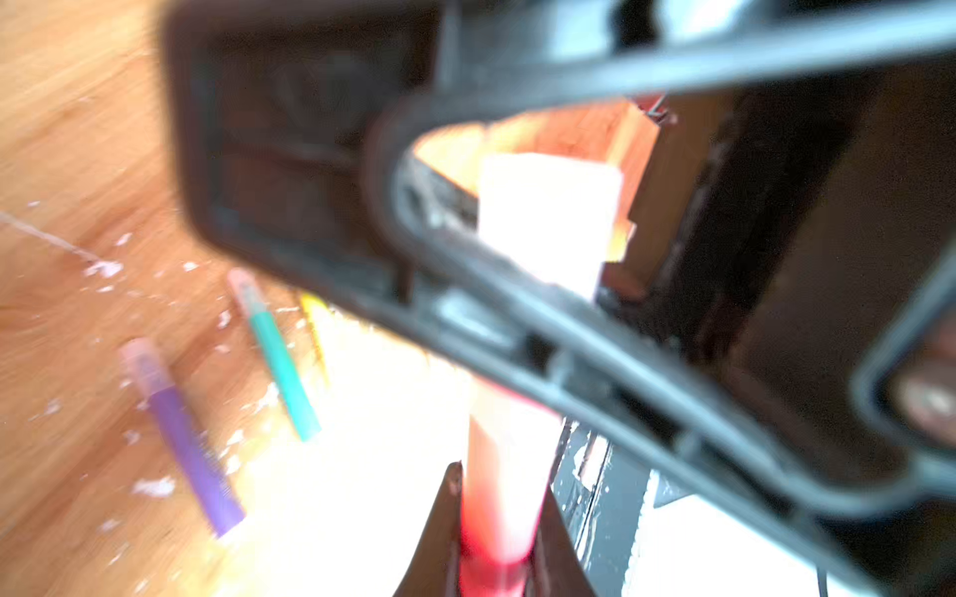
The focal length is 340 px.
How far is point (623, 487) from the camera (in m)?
0.324
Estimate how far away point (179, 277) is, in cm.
24.3
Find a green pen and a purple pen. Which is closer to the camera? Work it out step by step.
Green pen: pixel (247, 293), depth ≈ 24.7 cm
Purple pen: pixel (141, 355), depth ≈ 21.5 cm
Depths: 21.5 < 24.7
Answer: purple pen
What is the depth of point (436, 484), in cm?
26.5
